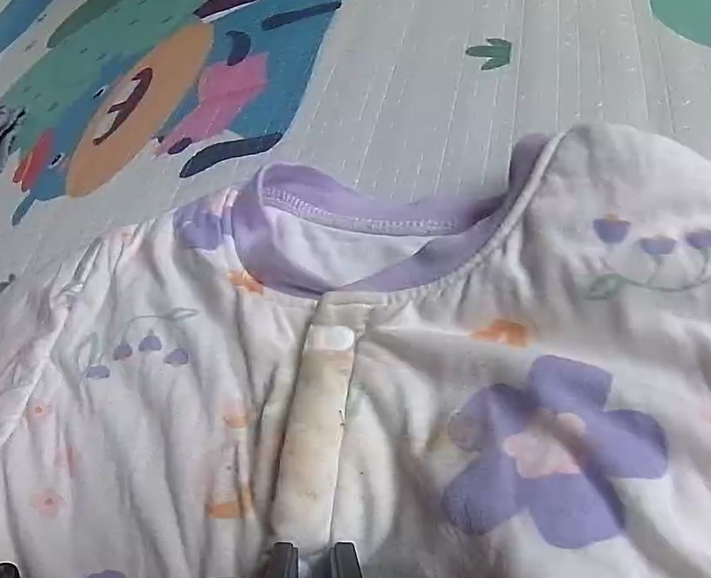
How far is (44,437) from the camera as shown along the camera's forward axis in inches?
8.48

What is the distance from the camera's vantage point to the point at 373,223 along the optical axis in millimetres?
227

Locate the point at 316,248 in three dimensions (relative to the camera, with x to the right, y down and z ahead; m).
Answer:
(-0.013, -0.014, 0.217)

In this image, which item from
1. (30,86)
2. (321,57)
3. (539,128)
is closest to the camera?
(539,128)

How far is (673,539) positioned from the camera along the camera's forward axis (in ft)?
0.358

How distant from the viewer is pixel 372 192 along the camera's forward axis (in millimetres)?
247

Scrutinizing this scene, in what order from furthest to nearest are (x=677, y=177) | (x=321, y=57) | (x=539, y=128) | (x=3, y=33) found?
(x=3, y=33)
(x=321, y=57)
(x=539, y=128)
(x=677, y=177)

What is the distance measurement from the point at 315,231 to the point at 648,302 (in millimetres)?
119

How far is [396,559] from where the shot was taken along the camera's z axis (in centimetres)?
13.9

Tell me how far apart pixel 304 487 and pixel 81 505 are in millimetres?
90

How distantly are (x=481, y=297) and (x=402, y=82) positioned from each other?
0.151 metres

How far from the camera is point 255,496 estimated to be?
17.2 cm

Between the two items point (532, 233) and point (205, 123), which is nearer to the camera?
point (532, 233)

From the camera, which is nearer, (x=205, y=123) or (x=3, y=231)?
(x=205, y=123)

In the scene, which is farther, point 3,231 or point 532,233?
point 3,231

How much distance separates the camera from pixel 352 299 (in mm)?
194

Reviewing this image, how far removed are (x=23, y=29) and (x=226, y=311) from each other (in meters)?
0.858

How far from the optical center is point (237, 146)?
12.21 inches

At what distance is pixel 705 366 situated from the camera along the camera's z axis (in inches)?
5.22

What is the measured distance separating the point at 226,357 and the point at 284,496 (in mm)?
61

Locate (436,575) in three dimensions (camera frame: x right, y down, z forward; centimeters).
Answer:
(1.9, 6.3, 12.9)

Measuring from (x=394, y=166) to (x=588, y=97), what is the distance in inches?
3.28

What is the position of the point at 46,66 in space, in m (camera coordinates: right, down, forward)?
(-0.323, -0.254, 0.595)
